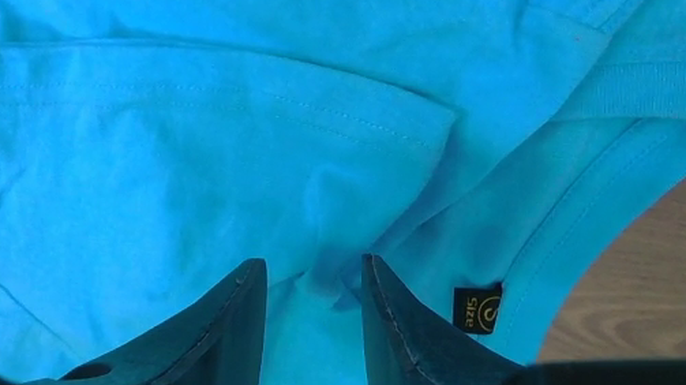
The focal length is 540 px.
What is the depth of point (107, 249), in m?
0.198
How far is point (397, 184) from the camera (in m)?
0.176
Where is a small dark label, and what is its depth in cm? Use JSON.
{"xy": [475, 305], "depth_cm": 18.6}
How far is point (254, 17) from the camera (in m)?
0.168
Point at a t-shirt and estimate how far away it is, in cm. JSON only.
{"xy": [169, 75], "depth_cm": 17.8}
